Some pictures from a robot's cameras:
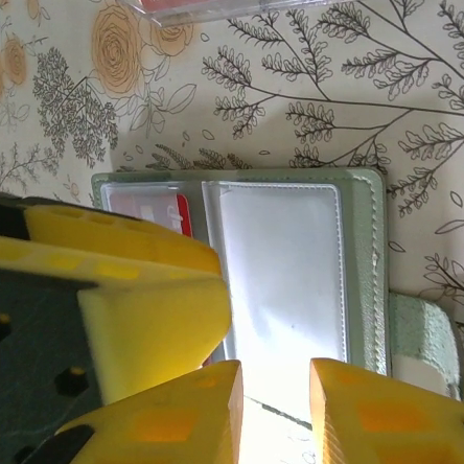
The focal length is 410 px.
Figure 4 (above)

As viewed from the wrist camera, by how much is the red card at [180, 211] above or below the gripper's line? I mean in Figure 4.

The red card at [180, 211] is 0.4 cm up.

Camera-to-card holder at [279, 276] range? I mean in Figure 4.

The card holder at [279, 276] sits about 15.1 cm away.

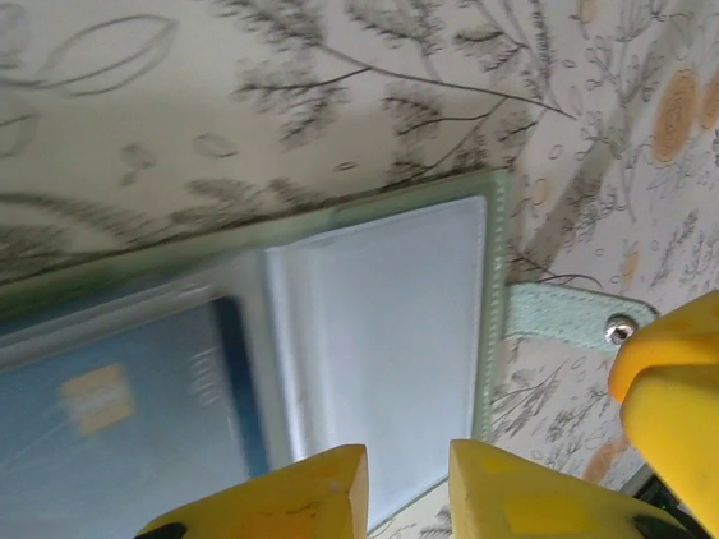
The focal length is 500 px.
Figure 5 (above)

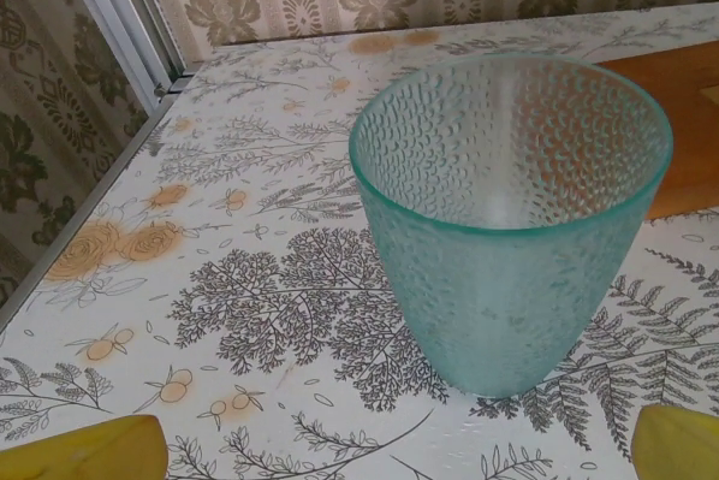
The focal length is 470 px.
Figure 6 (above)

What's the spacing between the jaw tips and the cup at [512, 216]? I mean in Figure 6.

Distance is 10.5 cm.

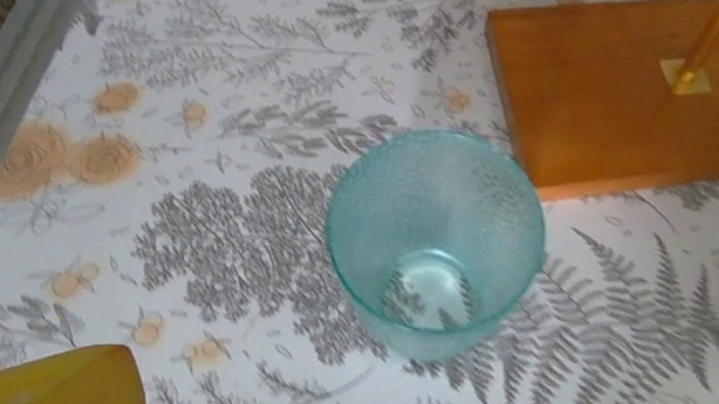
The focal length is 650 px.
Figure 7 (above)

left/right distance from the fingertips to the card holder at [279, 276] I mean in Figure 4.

Maybe 0.2 cm right.

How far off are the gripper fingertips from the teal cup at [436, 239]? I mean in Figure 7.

I'd put it at 21.9 cm.

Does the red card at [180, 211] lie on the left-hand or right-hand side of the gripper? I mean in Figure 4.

Easy: left.

